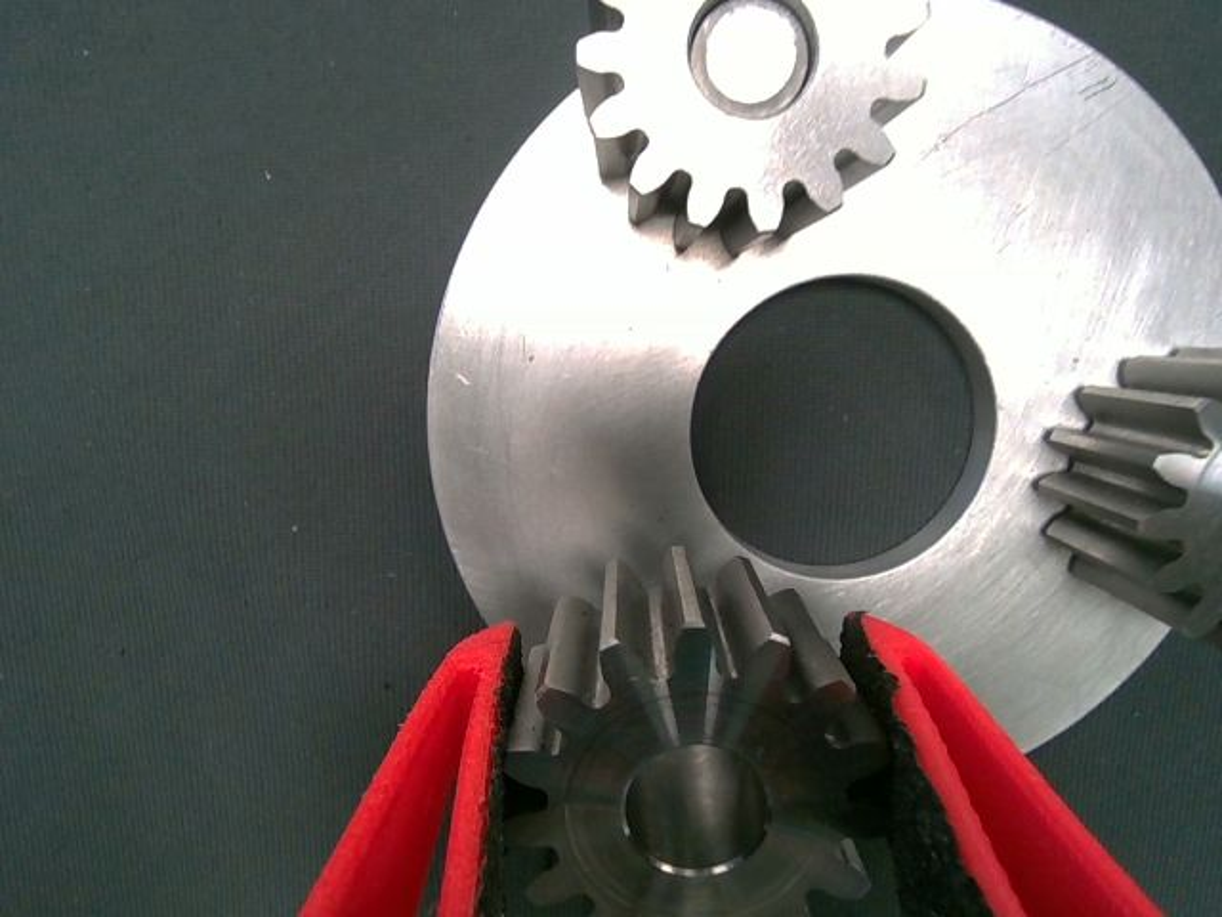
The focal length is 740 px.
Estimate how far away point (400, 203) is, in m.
0.120
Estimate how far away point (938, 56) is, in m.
0.111
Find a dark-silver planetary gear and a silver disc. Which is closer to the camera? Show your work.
Dark-silver planetary gear: at (694, 734), depth ≈ 7.9 cm
Silver disc: at (1041, 209), depth ≈ 11.5 cm
Comparison: 7.9 < 11.5
Closer to the camera: dark-silver planetary gear
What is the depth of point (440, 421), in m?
0.120
